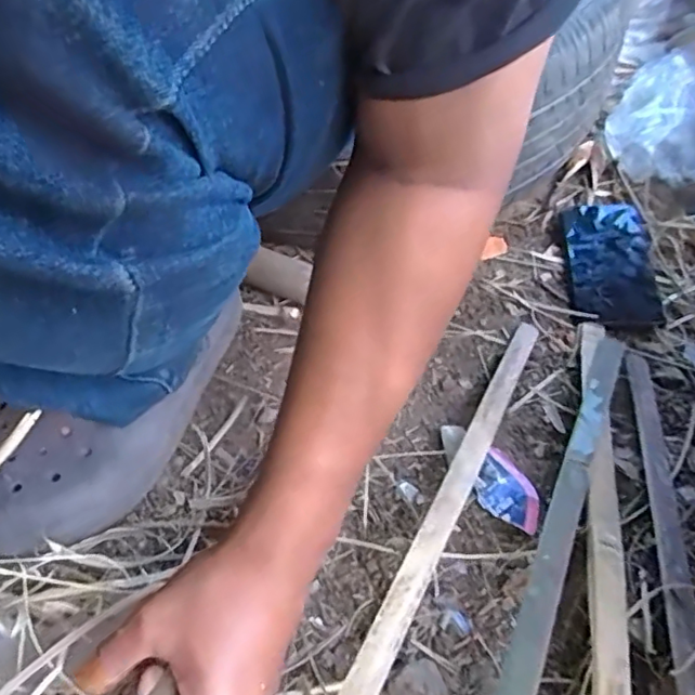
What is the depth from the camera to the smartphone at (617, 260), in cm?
59.8
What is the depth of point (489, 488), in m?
0.44
